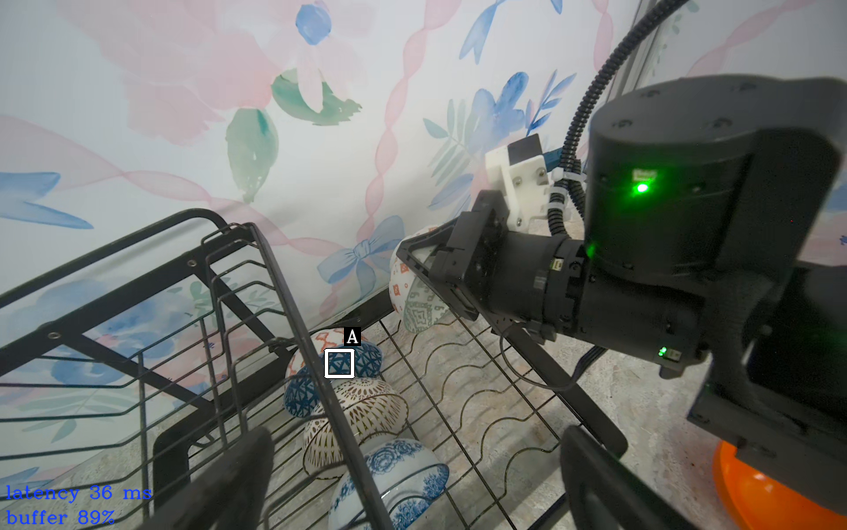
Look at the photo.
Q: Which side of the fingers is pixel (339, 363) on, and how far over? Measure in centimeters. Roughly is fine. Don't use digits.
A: eight centimetres left
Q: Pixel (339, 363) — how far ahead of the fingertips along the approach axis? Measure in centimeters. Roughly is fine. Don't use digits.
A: eighteen centimetres
